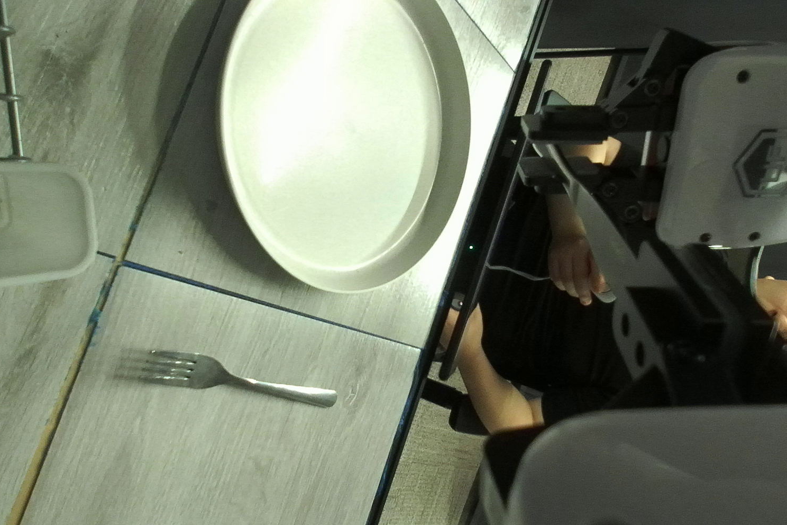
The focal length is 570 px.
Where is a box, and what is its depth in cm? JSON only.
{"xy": [27, 223], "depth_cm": 26.6}
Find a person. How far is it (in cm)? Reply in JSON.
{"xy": [576, 338], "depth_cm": 103.2}
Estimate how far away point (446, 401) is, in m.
1.159
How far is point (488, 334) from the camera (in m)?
1.078
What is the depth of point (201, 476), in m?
0.411
